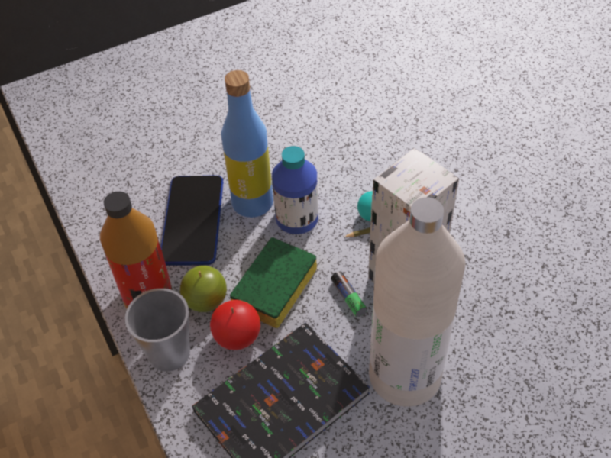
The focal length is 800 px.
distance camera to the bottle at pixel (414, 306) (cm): 78.2
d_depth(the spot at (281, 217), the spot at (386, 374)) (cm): 19.2
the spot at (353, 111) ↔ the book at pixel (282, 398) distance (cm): 51.3
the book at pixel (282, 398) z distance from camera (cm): 94.3
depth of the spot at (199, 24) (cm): 141.4
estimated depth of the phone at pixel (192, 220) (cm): 112.6
